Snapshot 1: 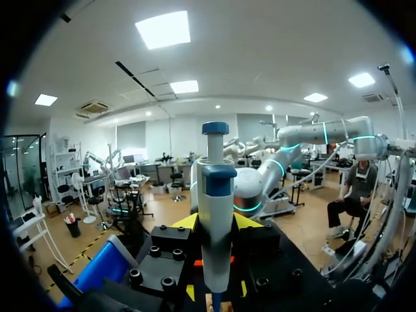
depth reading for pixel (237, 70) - 212 cm.
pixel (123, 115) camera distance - 366 cm.
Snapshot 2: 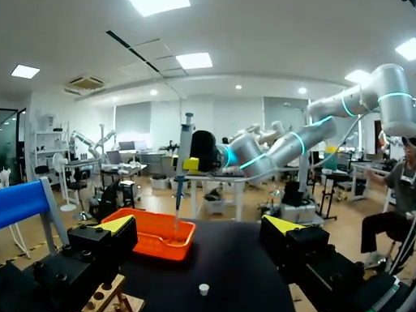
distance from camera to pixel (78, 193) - 205 cm.
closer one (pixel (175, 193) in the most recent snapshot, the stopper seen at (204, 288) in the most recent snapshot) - The stopper seen at (204, 288) in the most recent snapshot.
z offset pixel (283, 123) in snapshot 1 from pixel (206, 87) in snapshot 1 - 244 cm.
